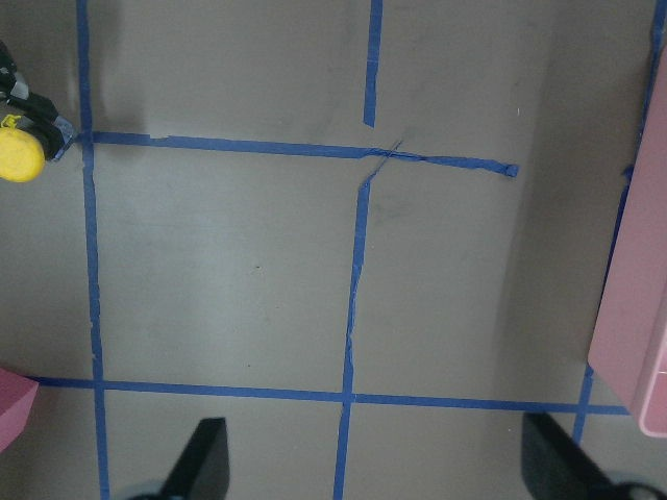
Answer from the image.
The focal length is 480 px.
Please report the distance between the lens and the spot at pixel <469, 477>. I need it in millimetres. 501
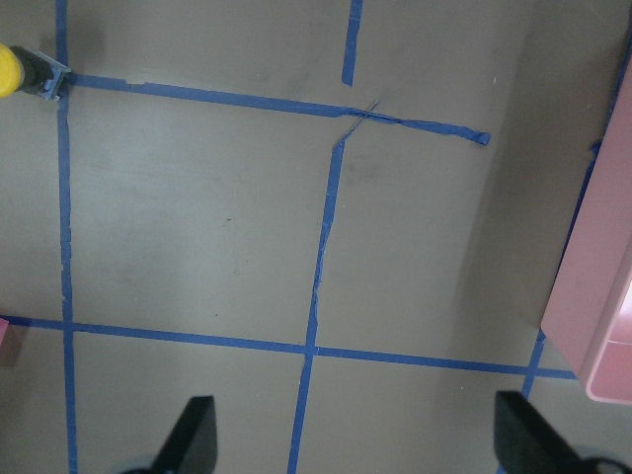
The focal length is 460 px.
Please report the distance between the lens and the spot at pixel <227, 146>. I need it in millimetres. 412
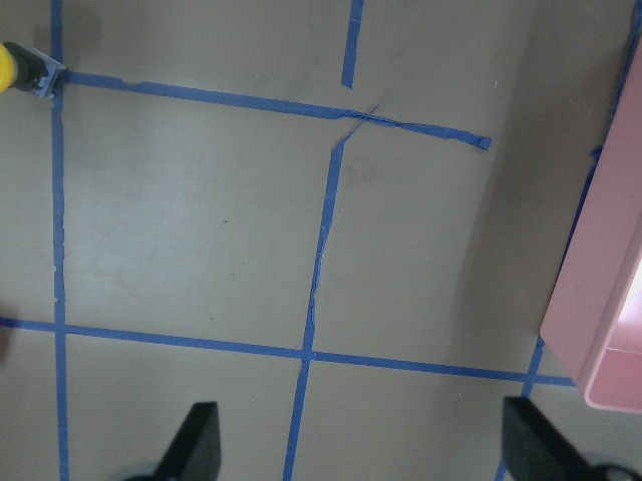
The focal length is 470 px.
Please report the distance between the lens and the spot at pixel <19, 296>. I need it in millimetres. 448
